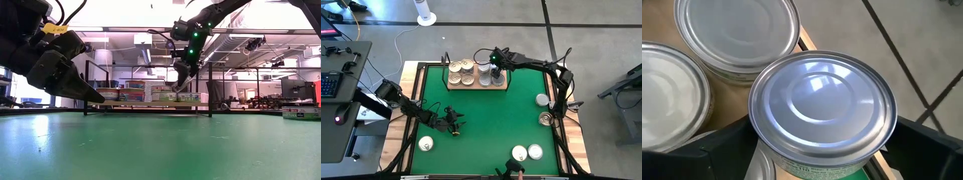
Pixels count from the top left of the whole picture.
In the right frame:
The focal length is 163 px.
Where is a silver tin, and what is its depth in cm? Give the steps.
Pixel: (822, 112)
Endpoints: (750, 115), (896, 115)
Span in pixels = 896 - 750 = 146 px
Real span ~ 7.9 cm
Distance from the camera = focal length * real span / span in pixels = 163 * 7.9 / 146 = 8.8 cm
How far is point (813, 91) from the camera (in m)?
0.094
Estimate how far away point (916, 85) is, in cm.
155.6
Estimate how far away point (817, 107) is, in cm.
9.0
